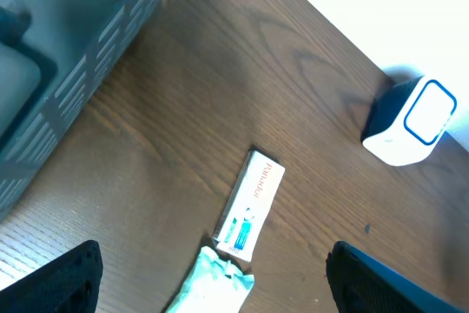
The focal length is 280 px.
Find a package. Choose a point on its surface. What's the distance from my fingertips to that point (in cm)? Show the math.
Where the fingertips would meet: at (209, 256), depth ≈ 9.5 cm
Package: at (251, 198), depth ≈ 35.2 cm
Ahead = object depth − fingertip depth = 35.2 − 9.5 = 25.7 cm
Right of the fingertips ≈ 4.9 cm
Down from the fingertips ≈ 1.8 cm
Total distance = √(ahead² + right² + down²) = √(25.7² + 4.9² + 1.8²) = 26.2 cm
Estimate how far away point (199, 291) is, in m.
0.315
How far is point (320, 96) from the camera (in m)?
0.442
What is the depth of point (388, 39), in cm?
45.4
